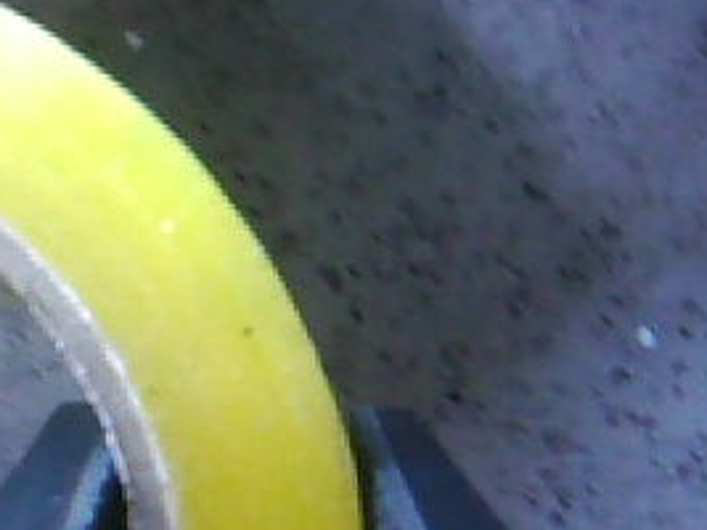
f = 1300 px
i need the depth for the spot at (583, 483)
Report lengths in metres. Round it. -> 0.18
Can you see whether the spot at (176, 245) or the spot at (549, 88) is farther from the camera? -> spot at (549, 88)
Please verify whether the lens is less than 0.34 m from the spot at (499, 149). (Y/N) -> Y
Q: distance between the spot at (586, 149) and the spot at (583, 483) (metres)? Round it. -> 0.05
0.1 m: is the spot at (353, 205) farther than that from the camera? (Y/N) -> Y
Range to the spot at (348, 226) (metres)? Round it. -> 0.19
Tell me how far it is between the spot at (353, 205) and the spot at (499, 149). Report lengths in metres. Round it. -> 0.02
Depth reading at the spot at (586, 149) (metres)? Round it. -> 0.19
